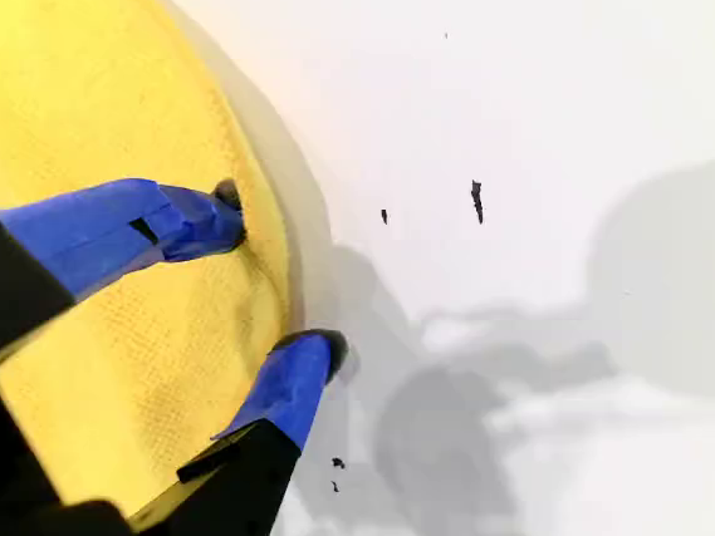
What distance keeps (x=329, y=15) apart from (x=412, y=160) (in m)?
0.043

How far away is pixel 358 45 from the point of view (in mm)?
147

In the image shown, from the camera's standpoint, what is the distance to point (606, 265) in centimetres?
13.3

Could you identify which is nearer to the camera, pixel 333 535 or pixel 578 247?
pixel 578 247

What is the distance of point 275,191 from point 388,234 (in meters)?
0.038

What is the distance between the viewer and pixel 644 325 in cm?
13.3

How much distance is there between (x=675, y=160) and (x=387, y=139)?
6.7 centimetres

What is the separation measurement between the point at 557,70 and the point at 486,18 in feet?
0.067

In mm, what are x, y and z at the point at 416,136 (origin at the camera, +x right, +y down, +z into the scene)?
(15, -34, 145)

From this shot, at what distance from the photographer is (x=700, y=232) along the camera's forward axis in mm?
123

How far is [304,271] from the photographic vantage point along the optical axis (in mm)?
170

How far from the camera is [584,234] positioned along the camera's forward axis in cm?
13.3

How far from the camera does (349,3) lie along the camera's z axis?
0.145 metres

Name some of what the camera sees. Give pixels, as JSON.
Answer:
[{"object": "towel", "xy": [97, 91]}]

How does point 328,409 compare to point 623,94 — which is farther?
point 328,409

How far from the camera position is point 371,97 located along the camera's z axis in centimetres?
14.8

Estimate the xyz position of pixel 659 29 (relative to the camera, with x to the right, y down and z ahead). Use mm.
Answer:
(62, -49, 118)
